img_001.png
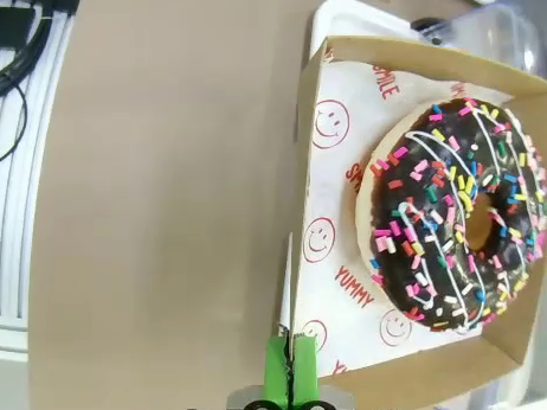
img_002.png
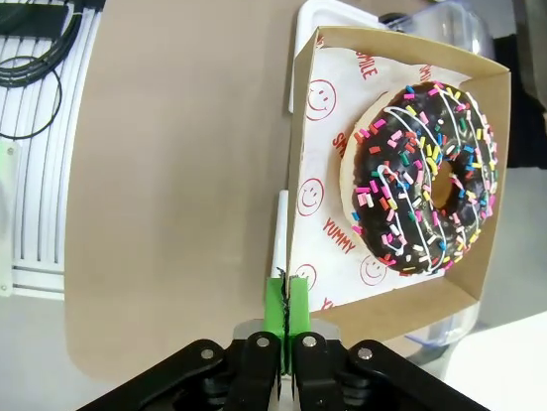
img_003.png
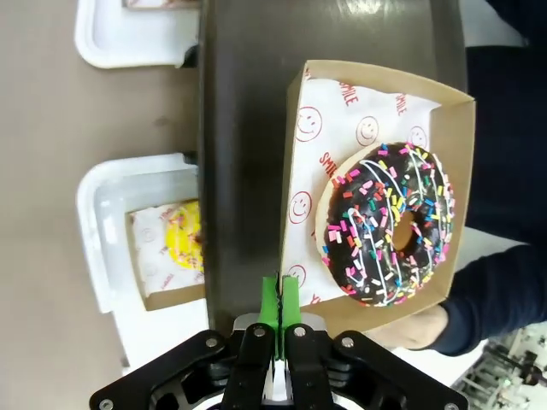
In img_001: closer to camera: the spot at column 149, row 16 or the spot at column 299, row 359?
The spot at column 299, row 359.

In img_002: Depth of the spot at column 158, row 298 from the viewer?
0.41 m.

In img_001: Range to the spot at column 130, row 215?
0.40 m.

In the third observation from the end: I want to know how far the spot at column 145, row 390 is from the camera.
0.40 m.

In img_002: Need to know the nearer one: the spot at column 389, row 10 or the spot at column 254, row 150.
The spot at column 254, row 150.

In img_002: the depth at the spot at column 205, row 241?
0.43 m.

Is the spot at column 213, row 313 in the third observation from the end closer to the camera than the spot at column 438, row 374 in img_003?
Yes.

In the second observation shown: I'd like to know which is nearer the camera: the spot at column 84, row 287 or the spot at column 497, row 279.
The spot at column 84, row 287.

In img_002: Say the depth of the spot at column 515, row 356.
0.80 m.

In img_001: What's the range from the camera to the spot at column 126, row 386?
0.39 m.

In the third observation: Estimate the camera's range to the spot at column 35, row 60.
0.25 m.

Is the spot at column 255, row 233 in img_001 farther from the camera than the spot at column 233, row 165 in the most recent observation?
Yes.

